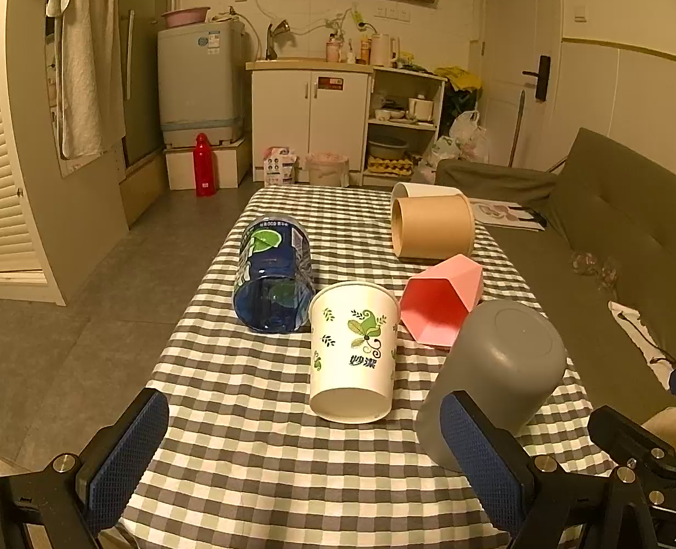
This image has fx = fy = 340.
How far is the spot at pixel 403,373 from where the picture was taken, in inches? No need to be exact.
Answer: 10 in
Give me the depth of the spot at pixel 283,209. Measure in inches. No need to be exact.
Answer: 20 in
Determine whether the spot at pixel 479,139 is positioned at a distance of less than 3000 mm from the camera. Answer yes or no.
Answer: yes
